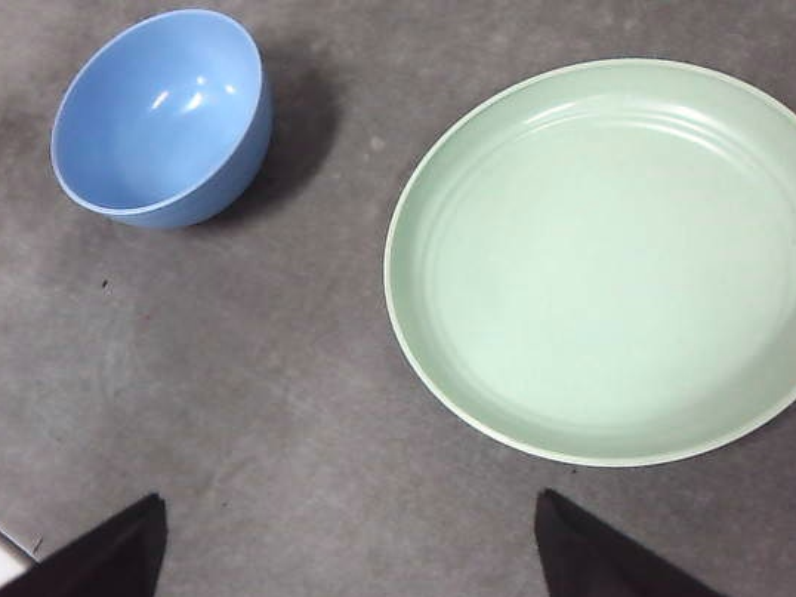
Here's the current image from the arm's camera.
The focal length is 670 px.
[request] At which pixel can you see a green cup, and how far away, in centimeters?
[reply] I can't answer that: there isn't a green cup in the photo.
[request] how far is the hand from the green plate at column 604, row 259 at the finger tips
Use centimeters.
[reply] 24.3 centimeters
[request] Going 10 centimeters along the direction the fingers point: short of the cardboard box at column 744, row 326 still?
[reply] This photo doesn't show any cardboard box.
